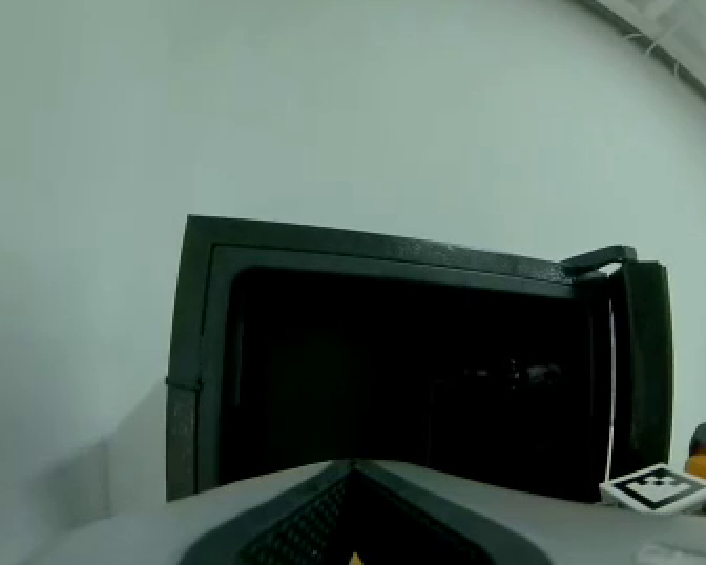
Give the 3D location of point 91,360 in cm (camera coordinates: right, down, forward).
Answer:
(-43.8, 12.3, 42.7)

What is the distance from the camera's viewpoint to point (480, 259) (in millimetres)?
246

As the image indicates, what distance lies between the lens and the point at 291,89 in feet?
2.37

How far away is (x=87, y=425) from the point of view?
392 millimetres

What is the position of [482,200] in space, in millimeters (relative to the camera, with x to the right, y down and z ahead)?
(308, -198, 726)

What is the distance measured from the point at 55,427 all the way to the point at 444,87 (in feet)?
3.65

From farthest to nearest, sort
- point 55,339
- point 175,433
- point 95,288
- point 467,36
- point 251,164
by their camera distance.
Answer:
point 467,36, point 251,164, point 95,288, point 55,339, point 175,433

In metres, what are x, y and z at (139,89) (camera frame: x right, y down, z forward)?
(-0.423, -0.400, 0.518)

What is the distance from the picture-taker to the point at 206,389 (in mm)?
181

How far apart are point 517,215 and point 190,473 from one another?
2.679ft

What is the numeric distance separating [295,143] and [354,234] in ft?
1.81

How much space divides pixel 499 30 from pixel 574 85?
13.07 inches

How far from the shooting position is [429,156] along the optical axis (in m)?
0.73

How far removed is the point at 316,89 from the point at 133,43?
42.6 cm

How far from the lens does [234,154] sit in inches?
25.67

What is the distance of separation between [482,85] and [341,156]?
0.52 m

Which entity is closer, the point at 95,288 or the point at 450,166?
the point at 95,288

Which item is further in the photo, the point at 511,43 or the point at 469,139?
the point at 511,43

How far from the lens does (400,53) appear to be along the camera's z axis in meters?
0.81

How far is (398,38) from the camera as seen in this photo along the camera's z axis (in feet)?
2.73

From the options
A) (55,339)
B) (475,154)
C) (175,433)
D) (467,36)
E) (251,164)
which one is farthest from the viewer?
(467,36)

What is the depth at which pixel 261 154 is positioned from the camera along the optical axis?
26.13 inches

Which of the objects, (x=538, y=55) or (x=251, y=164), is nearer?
(x=251, y=164)
